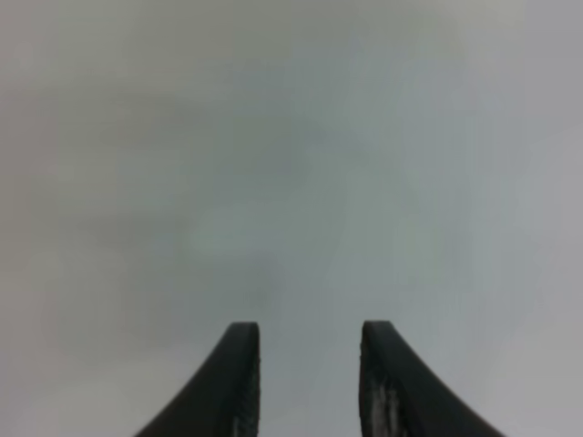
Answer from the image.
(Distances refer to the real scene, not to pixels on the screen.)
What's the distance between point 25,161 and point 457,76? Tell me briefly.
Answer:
About 20.6 cm apart.
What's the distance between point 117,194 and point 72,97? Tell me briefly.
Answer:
About 5.1 cm apart.
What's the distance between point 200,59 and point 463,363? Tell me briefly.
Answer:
About 18.4 cm apart.
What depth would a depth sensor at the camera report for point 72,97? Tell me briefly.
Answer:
Roughly 25.6 cm from the viewpoint.
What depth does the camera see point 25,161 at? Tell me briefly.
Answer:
About 24.9 cm from the camera.
